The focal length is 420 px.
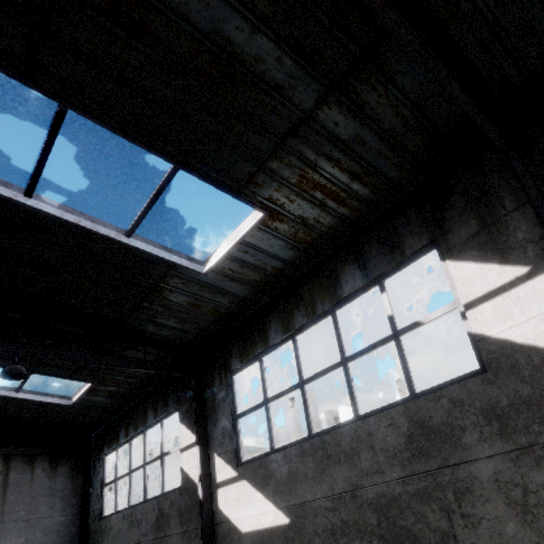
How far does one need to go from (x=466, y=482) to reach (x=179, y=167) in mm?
5576

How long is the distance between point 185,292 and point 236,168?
10.6 feet

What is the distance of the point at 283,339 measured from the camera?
27.1ft

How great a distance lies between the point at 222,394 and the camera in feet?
30.7

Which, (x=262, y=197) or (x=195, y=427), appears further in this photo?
(x=195, y=427)

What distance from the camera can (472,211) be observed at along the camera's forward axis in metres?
5.66

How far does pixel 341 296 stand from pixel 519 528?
4241 millimetres

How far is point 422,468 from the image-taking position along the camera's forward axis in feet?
16.8

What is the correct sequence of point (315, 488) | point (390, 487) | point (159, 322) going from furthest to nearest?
point (159, 322) > point (315, 488) > point (390, 487)

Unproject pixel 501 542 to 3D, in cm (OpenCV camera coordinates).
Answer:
(259, 304, 414)

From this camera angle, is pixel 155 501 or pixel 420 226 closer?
pixel 420 226

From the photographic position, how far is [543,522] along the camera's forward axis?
3895 mm

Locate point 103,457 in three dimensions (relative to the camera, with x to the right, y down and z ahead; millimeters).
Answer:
(-5816, 6473, 14320)

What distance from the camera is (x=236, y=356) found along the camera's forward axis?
930 centimetres

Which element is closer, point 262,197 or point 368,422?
point 368,422

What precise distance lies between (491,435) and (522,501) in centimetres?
77

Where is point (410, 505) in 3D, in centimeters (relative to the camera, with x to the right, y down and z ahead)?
(186, 314, 511)

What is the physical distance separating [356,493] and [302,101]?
5.49 m

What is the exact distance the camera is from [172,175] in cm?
638

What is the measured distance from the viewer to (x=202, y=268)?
26.5 feet

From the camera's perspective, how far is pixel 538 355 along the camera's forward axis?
445 cm

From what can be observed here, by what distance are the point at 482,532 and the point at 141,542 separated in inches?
379

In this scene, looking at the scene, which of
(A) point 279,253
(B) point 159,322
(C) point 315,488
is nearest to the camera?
(C) point 315,488
